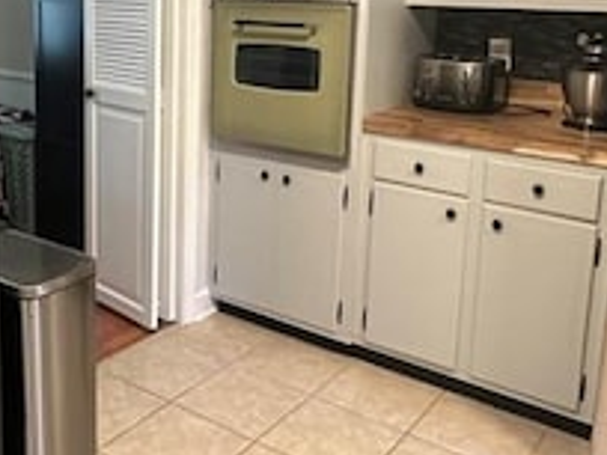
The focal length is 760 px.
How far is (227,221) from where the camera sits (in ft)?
10.4

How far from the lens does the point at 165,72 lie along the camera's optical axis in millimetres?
2847

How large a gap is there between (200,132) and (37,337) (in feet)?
4.55

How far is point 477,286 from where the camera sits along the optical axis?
270 cm

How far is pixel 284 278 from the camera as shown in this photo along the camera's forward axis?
3087 millimetres

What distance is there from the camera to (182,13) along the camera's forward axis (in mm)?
2797

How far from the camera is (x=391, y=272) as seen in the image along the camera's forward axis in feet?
9.36

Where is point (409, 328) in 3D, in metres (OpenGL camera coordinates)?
(0.36, -0.34, -2.88)

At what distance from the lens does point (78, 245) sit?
136 inches

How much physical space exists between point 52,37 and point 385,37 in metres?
1.56

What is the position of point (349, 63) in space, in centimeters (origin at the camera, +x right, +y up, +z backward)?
(15, 59, -268)

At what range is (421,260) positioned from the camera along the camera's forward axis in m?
2.78

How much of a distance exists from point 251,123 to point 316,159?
0.29 metres

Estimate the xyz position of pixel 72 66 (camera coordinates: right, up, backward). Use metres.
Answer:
(-1.05, 0.73, -3.26)

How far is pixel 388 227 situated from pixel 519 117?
0.63 m

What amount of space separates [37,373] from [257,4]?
159 centimetres

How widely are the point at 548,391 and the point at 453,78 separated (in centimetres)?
110

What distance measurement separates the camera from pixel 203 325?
323cm
